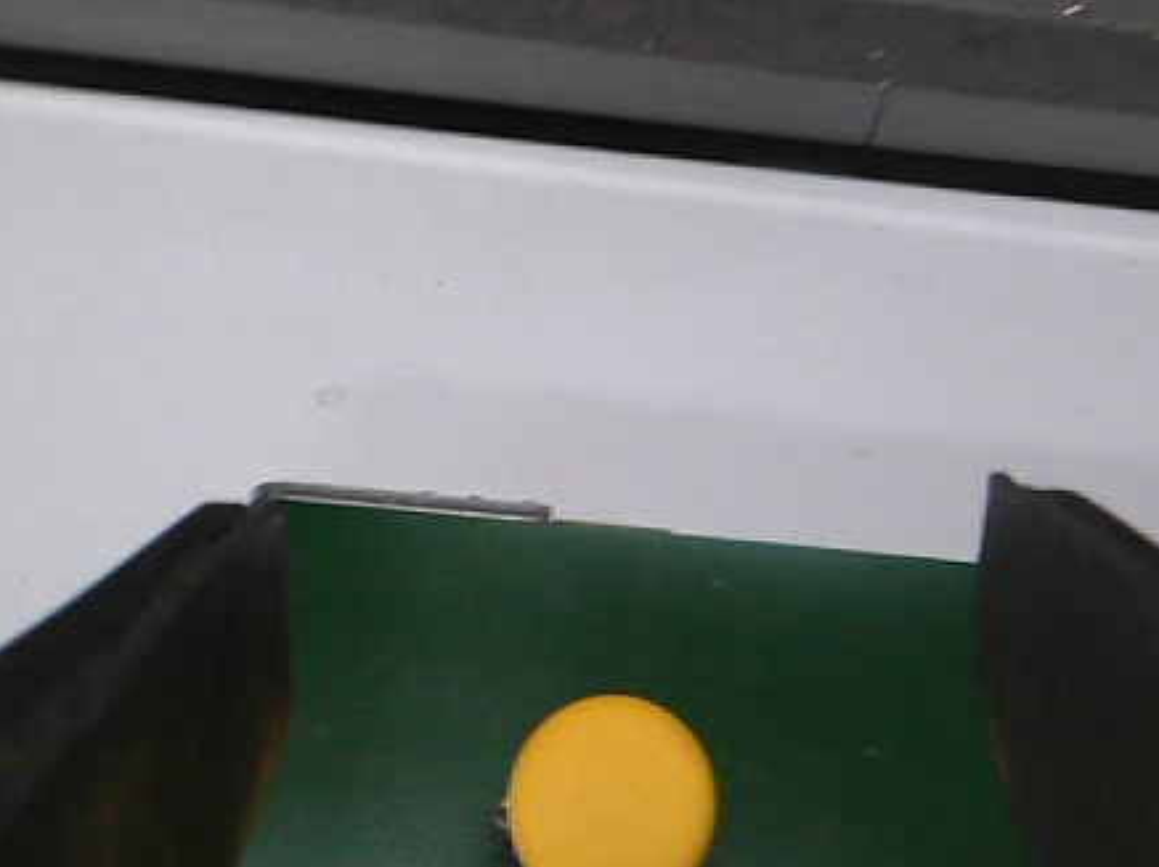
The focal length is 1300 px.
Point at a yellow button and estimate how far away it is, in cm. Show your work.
Position in the image: (608, 804)
Edge pixels: (512, 766), (709, 845)
Apparent span = √((709 - 512)² + (845 - 766)²) = 212 px
Real span ≈ 3.8 cm
Distance from the camera = focal length × real span / apparent span = 1300 × 3.8 / 212 = 23.3 cm
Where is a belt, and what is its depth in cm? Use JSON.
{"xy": [842, 685], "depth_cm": 32.5}
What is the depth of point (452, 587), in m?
0.331
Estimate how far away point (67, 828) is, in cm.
7.4
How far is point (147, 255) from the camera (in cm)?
46.2
